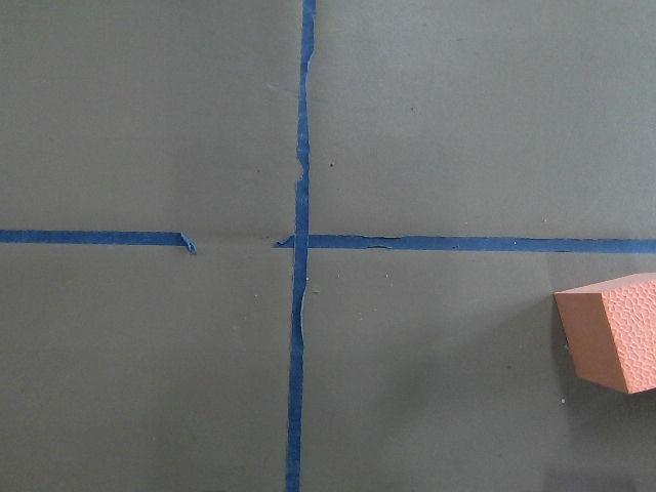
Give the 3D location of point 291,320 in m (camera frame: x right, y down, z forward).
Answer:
(-0.027, 0.055, 0.343)

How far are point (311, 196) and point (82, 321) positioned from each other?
0.191 metres

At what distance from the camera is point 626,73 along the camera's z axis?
35.2 cm

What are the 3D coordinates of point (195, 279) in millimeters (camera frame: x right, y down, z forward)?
(-98, 26, 348)

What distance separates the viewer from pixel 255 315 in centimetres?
34.4

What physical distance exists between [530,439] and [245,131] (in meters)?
0.301

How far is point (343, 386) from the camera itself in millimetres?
337

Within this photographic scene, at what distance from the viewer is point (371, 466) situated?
33.1cm

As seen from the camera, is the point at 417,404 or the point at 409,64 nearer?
the point at 417,404

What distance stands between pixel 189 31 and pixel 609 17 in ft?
1.049

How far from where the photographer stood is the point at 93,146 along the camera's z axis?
359 mm

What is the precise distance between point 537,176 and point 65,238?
1.157 feet

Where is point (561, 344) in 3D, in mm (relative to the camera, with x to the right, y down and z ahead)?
(164, 71, 335)

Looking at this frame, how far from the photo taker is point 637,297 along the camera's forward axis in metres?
0.277

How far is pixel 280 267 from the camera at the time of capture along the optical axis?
0.346 m

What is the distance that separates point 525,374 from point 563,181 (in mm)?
142

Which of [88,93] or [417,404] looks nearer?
[417,404]

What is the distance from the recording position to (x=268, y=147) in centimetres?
35.5

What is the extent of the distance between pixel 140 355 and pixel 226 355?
2.45 inches

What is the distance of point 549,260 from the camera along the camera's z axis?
0.341 metres

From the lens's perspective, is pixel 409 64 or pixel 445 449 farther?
pixel 409 64
